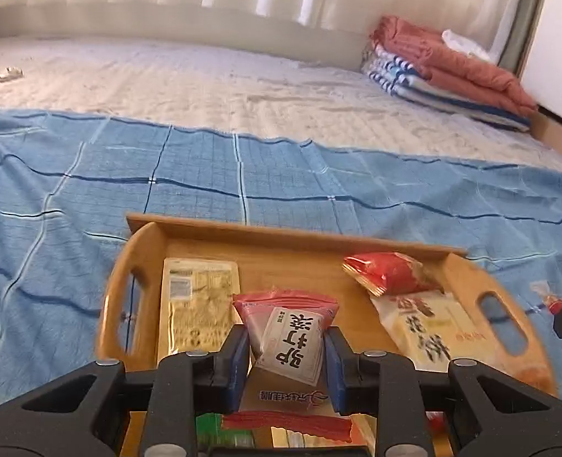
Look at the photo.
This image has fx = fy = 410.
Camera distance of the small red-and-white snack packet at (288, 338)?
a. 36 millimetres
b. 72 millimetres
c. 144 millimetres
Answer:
c
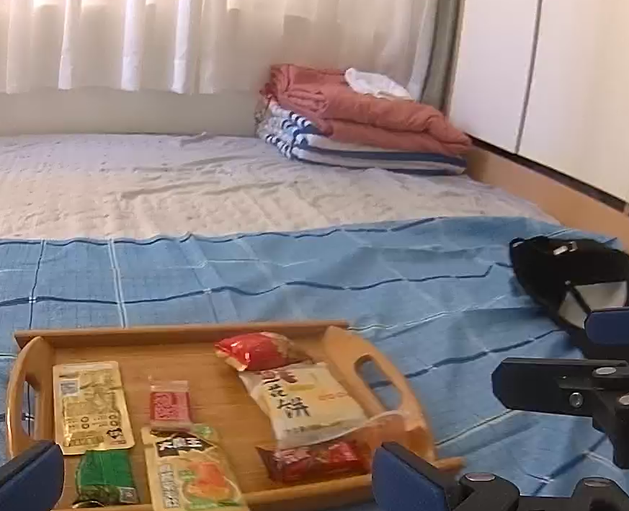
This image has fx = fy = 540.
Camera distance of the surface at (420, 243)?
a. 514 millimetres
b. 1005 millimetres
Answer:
b
